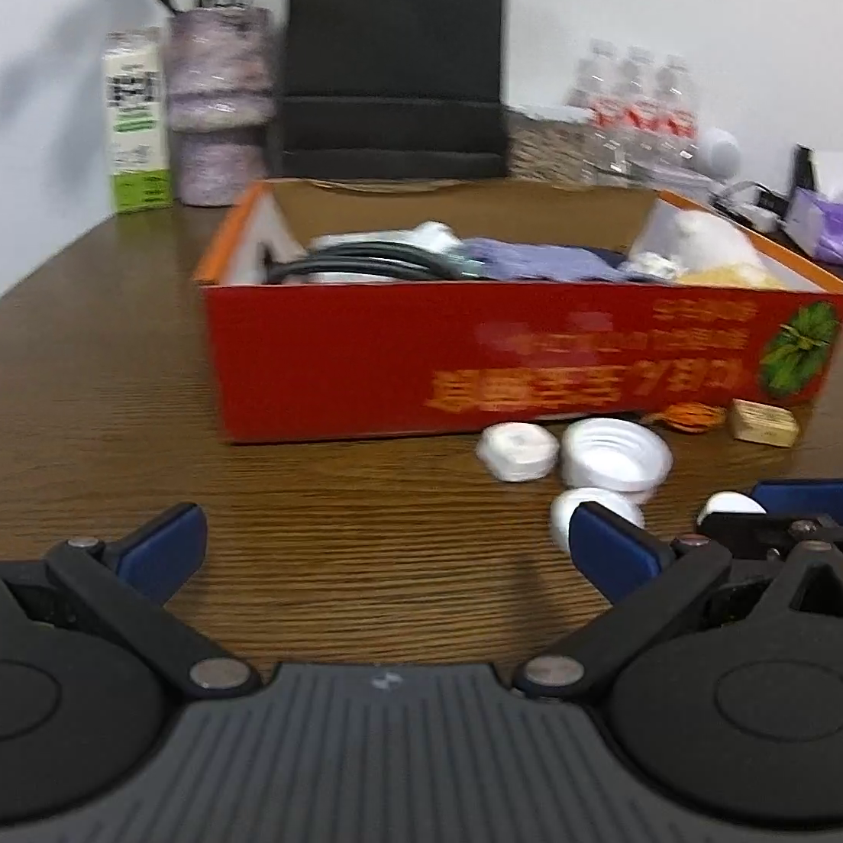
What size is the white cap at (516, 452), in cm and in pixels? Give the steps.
Actual size ≈ 3.2 cm
Edge pixels: (477, 450), (557, 455)
Size in pixels = sqrt((557 - 477)^2 + (455 - 450)^2) = 80 px
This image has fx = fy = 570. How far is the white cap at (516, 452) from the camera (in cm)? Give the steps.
Depth = focal length * actual size / size in pixels = 570 * 3.2 / 80 = 22.8 cm
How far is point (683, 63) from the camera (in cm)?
65.0
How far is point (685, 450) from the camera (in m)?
0.23
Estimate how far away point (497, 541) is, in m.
0.19
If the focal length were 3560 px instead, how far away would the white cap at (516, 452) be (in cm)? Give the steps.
Depth = focal length * actual size / size in pixels = 3560 * 3.2 / 80 = 142.4 cm
